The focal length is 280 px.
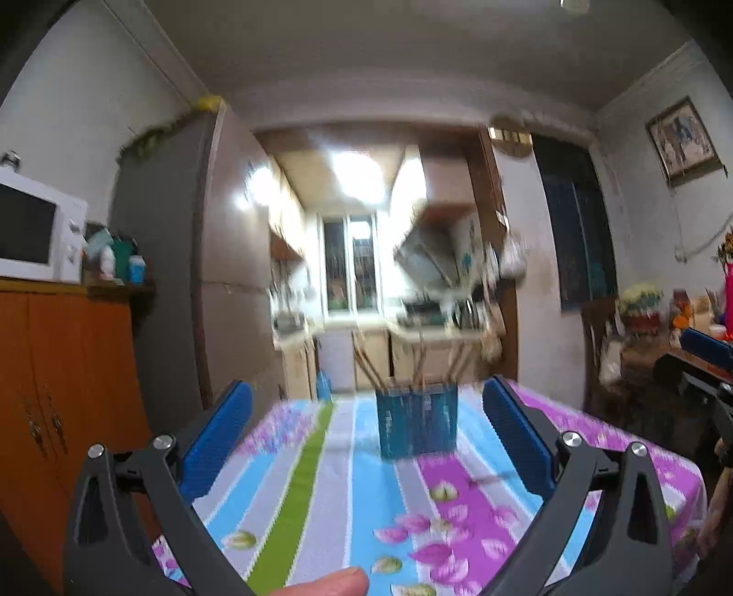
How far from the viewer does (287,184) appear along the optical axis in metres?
2.523

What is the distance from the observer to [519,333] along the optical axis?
1.429m

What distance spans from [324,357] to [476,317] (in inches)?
72.47

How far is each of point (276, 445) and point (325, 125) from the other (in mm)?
1622

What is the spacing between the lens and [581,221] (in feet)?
5.195

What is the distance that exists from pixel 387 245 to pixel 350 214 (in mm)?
658

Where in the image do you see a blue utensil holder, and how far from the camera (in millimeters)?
(417, 421), 459 millimeters

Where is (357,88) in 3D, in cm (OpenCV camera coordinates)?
(-6.1, -136.4, 140.8)

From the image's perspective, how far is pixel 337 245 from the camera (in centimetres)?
369.8

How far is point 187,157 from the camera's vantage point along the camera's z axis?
2.477 ft

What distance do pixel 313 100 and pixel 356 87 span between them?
0.289m

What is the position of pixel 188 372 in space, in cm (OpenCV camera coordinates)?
(-56.3, 21.9, 73.7)

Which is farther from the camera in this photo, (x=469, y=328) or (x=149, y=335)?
(x=469, y=328)

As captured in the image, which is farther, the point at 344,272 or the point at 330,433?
the point at 344,272

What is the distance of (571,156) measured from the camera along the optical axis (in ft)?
5.257

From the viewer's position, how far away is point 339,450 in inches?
20.22

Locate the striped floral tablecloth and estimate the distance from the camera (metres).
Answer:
[320, 494], 0.357 metres

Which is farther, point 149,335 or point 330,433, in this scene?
point 149,335

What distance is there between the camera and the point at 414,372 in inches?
67.14
